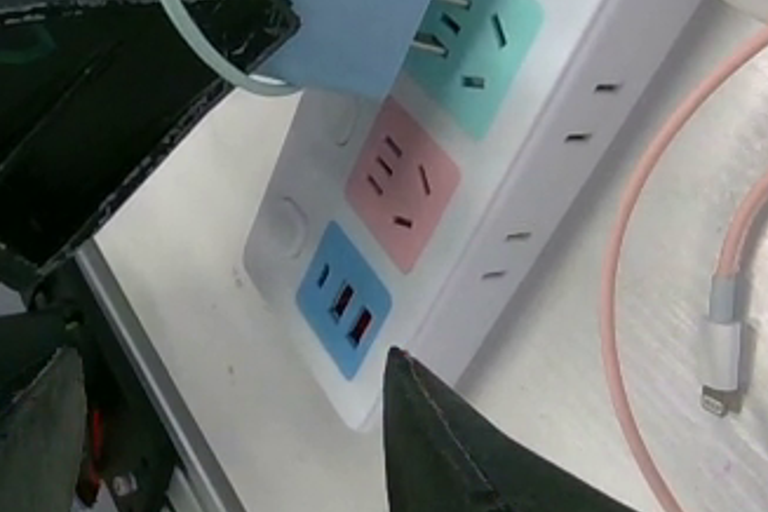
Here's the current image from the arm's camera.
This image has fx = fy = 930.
> If the wrist camera rolled 180 degrees about its lens axis, on which side of the blue USB port seen at (344, 299) would the teal socket seen at (461, 48) appear, left or right?
left
> In which direction, rightward or leftward from the camera, would a sideways sweep of the teal socket seen at (461, 48) bring it into contact with the blue USB port seen at (344, 299)?
leftward
